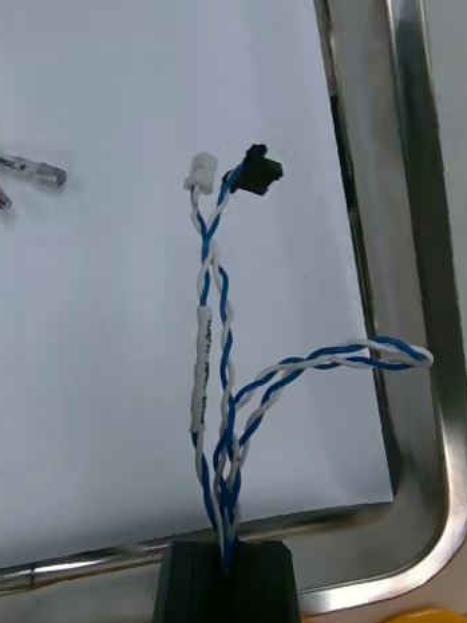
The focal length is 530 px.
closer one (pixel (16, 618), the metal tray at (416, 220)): metal tray at (416, 220)
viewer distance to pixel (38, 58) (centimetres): 17.1
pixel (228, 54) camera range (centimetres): 17.4
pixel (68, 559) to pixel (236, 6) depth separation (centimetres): 4.2
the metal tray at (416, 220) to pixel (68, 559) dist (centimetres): 18.4
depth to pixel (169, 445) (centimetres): 20.5
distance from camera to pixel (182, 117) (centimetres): 17.8
